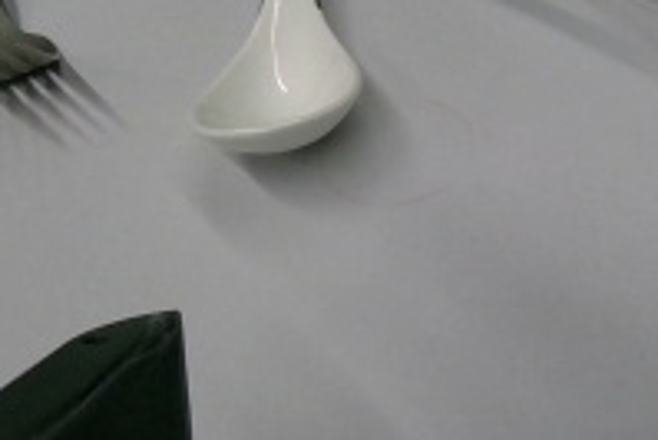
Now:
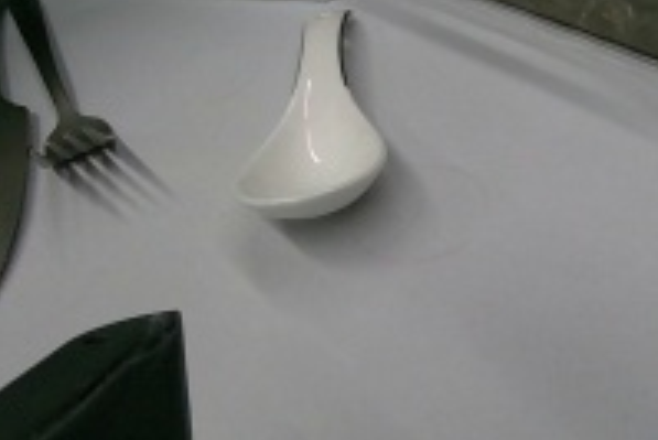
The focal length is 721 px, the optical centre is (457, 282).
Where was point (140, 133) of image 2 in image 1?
[88, 52]
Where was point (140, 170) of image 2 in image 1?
[86, 94]
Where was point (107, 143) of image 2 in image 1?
[51, 64]
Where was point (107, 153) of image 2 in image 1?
[50, 75]
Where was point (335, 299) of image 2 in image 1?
[302, 244]
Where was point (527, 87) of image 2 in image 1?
[518, 15]
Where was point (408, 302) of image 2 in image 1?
[382, 250]
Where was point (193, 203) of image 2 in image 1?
[145, 133]
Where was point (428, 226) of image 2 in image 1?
[406, 166]
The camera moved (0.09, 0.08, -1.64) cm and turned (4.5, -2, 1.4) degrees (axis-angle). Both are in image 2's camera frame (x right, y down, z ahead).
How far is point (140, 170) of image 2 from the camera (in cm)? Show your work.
Match in image 1: (86, 94)
Lens distortion: small
With the camera's turn undone = (86, 94) rotated by (-4.5, 2, -1.4) degrees = (119, 164)
Disparity in x = 119 − 140 = -21 px
Pixels from centre = 119 − 457 = -338 px
Depth = (focal length × move right − pixels from centre × move ahead) / disparity = (721 × 0.09 − (-338) × (-1.64)) / (-21) = (64.89 − 554.32) / (-21) = -489.43 / (-21) = 23.3 cm
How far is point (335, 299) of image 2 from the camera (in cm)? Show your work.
Match in image 1: (302, 244)
Lens distortion: small
With the camera's turn undone = (302, 244) rotated by (-4.5, 2, -1.4) degrees = (328, 304)
Disparity in x = 328 − 335 = -7 px, too small to triangulate
Depth by eye ≈ 18.3 cm
